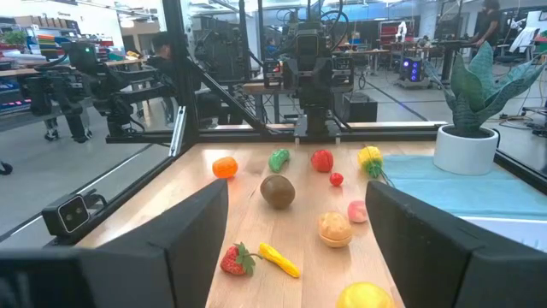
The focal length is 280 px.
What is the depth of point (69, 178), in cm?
265.2
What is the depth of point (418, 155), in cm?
62.5
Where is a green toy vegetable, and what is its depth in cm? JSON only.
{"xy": [279, 156], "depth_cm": 60.8}
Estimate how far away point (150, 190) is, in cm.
54.7
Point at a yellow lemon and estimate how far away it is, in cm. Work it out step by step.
Position in the image: (361, 295)
Opposite edges: (340, 295), (388, 295)
Size in the image = 388 - 340 = 48 px
Real size: about 4.1 cm
Depth = focal length * real size / size in the image = 280 * 4.1 / 48 = 23.9 cm
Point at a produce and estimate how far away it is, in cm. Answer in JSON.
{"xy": [272, 256], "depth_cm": 34.3}
